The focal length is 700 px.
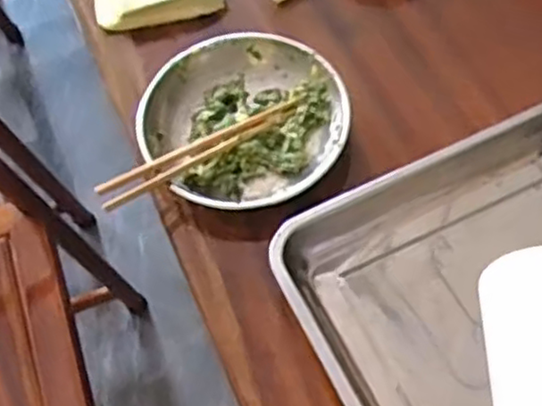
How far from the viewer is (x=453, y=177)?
2.074ft

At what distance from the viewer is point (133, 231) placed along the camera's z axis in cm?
139.1

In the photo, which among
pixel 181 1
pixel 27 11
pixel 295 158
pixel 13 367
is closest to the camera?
pixel 295 158

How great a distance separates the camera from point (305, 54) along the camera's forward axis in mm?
702

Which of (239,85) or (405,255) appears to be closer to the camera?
(405,255)

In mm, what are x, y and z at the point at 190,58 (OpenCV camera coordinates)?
(-77, -140, 702)

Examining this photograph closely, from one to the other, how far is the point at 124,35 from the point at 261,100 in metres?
0.165

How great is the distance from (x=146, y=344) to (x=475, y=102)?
0.795 m

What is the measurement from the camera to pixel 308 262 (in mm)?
597

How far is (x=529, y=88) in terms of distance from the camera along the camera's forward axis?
28.44 inches

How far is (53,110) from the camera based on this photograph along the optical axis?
5.498 feet

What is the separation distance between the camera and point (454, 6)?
75.6 cm

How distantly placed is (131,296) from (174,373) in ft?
0.525

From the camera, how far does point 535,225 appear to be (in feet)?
2.035

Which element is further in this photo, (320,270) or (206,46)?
(206,46)

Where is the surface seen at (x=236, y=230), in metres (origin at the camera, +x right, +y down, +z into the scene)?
(-0.030, 0.025, 0.632)

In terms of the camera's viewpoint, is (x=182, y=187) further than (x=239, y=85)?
No

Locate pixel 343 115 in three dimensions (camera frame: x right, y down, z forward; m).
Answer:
(0.069, -0.082, 0.664)

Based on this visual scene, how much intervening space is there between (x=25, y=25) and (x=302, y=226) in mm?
1190

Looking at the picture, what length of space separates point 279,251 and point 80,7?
38.9cm

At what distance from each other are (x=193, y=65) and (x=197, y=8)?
0.092m

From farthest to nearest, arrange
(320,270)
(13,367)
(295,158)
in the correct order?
1. (13,367)
2. (295,158)
3. (320,270)

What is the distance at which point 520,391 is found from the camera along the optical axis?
1.049ft
